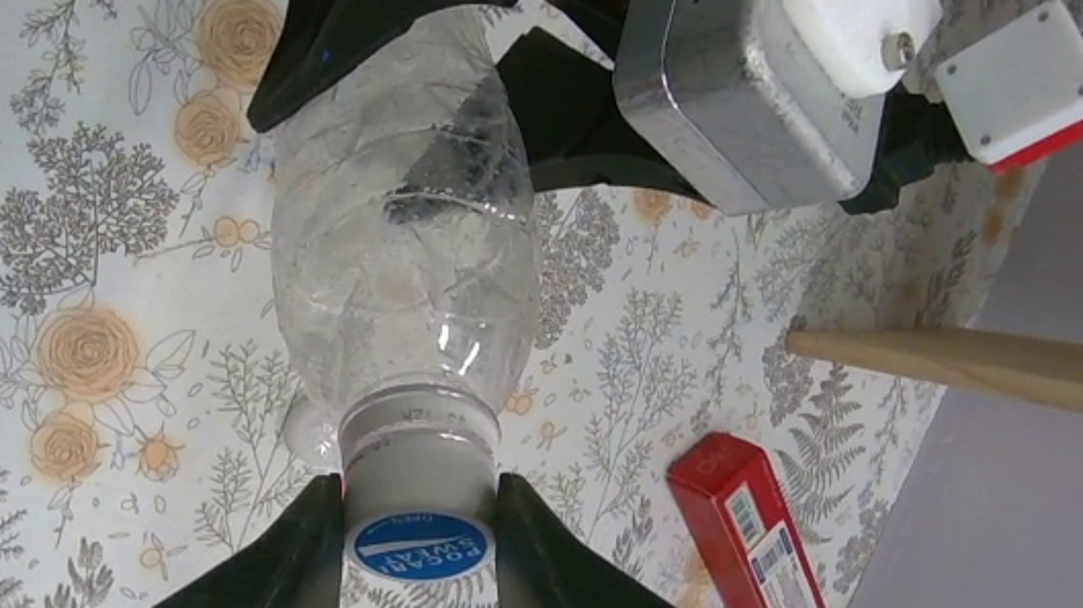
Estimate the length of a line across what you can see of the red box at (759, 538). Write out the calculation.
True span ≈ 6.1 cm
Endpoints: (705, 564), (792, 524)
Span in the image = √((792 − 705)² + (564 − 524)²) = 96 px
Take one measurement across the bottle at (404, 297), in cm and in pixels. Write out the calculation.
True span ≈ 5.8 cm
Endpoints: (277, 307), (536, 287)
Span in the image = √((536 − 277)² + (307 − 287)²) = 260 px
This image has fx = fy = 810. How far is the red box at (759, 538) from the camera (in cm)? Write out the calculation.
Distance = focal length × true span / span in the image = 810 × 6.1 / 96 = 51.5 cm
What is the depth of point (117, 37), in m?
0.315
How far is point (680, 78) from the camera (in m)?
0.113
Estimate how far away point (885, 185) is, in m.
0.138
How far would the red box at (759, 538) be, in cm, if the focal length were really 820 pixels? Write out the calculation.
Distance = focal length × true span / span in the image = 820 × 6.1 / 96 = 52.1 cm
